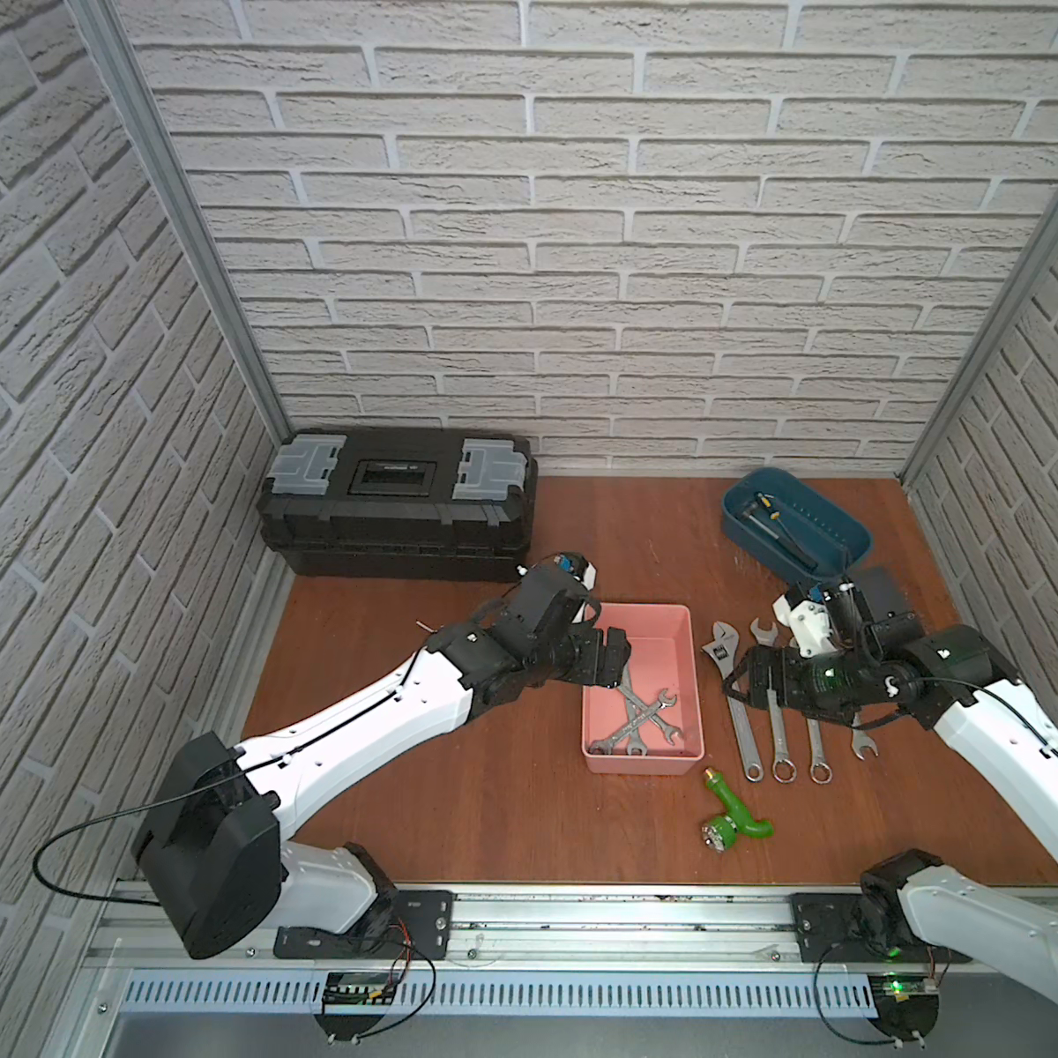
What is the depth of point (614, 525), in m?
1.150
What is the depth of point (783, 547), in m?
1.117
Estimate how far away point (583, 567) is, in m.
0.744
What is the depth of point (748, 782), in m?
0.867
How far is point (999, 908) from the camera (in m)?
0.555
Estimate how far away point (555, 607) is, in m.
0.608
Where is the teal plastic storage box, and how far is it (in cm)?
(814, 545), 114.2 cm
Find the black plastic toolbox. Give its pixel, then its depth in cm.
(468, 503), 93.0 cm
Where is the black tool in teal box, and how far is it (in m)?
(761, 508), 1.170 m
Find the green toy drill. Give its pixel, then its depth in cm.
(719, 834), 79.2 cm
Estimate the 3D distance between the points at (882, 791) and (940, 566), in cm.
49.1
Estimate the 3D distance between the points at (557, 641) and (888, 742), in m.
0.565
